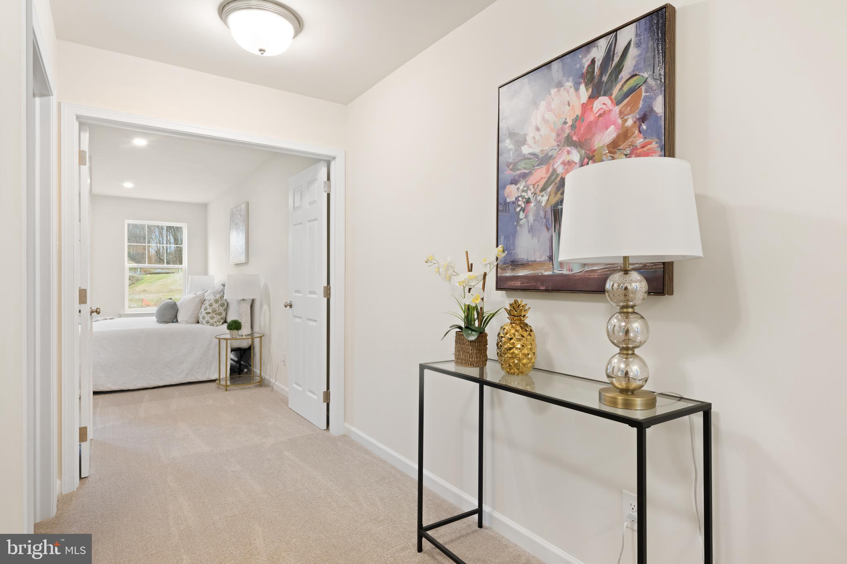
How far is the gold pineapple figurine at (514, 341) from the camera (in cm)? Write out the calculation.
Edge pixels: (516, 299), (516, 375)
Actual size ≈ 28.8 cm
Size in pixels = 375 - 299 = 76 px
Focal length ≈ 450 px
Depth = focal length × actual size / size in pixels = 450 × 28.8 / 76 = 170.5 cm
